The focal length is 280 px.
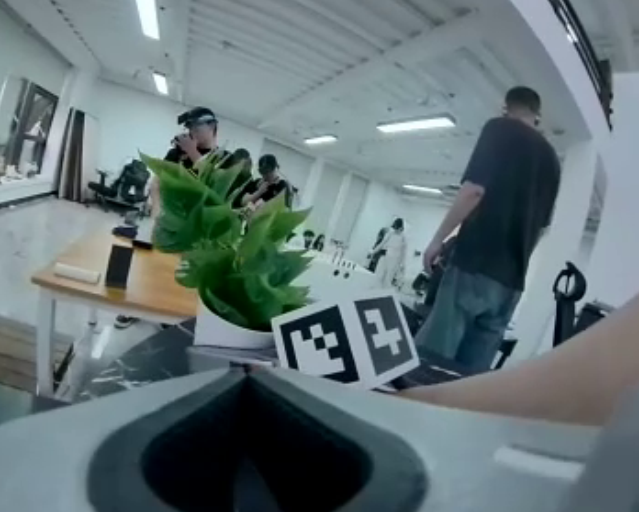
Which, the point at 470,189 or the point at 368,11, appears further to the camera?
the point at 368,11

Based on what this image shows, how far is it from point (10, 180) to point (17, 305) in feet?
9.123

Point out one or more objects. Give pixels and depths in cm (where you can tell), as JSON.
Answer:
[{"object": "wooden table", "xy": [103, 274], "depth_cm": 84.7}, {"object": "dark shirt", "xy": [496, 233], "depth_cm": 110.0}, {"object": "plant", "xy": [232, 241]}]

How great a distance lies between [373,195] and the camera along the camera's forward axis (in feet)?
17.824

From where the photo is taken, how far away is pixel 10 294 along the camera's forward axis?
1246 mm

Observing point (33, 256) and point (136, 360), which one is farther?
point (33, 256)

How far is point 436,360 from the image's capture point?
2.011 feet

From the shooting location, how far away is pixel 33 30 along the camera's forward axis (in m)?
1.614

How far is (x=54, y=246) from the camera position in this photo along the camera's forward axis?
2.159m

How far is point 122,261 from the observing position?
2.647 ft

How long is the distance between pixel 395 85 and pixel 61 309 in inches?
154.68

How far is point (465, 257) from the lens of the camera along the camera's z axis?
3.882 feet

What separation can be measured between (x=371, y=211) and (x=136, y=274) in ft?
16.055

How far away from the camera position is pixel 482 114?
2907 mm

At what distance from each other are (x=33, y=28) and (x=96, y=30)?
93.9 centimetres

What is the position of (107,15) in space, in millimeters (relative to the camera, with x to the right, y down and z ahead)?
(-2400, -3000, 2016)

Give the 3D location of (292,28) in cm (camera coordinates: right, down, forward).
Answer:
(-14.3, -220.0, 221.5)
